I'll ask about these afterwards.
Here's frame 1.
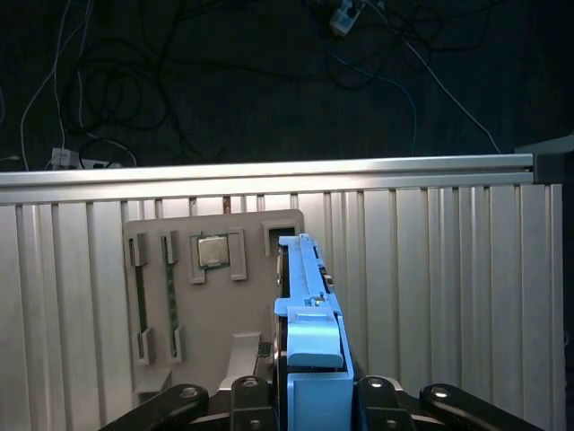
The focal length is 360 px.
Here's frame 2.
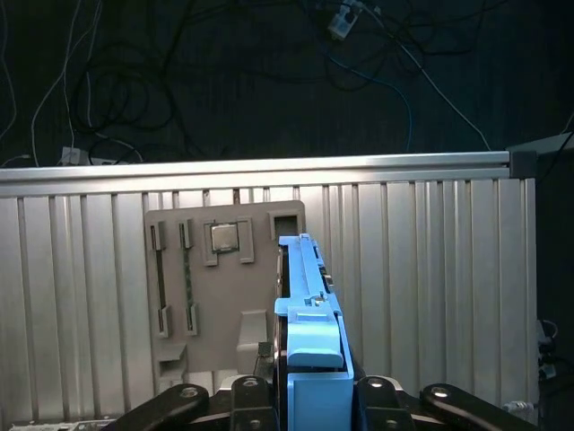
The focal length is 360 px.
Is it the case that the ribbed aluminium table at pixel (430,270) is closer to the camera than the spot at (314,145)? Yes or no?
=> Yes
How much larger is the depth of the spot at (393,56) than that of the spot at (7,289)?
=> 86.3 cm more distance.
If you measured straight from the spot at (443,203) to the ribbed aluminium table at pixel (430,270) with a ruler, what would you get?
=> It's about 9.5 cm.
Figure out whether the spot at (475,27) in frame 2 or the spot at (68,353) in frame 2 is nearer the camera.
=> The spot at (68,353) in frame 2, by the look of it.
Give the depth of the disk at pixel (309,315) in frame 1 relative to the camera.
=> Estimated at 12.0 cm.
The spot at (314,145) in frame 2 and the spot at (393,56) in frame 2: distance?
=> Around 45.0 cm, point to point.
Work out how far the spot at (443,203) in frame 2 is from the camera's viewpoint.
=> Approximately 48.9 cm.
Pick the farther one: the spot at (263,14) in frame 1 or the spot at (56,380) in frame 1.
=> I'd go with the spot at (263,14) in frame 1.
